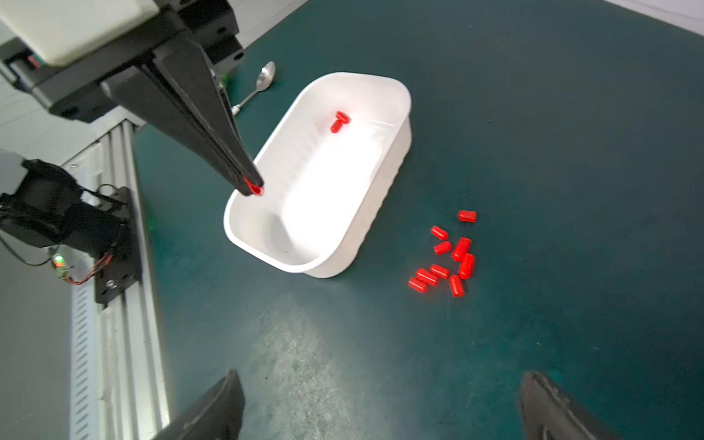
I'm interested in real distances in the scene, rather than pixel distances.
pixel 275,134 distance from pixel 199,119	9 inches
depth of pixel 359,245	14 inches
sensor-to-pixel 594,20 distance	15 inches
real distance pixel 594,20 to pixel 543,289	15 inches
